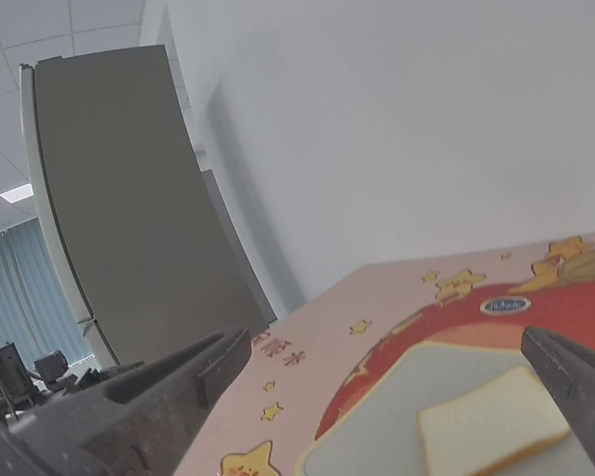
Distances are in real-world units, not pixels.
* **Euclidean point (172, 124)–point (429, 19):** 33 in
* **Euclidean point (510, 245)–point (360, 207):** 14 in
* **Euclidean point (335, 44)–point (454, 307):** 22 in
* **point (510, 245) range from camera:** 16 in
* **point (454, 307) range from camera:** 14 in
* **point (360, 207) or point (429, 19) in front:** point (429, 19)
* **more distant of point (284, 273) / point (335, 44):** point (284, 273)
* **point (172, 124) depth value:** 36 in
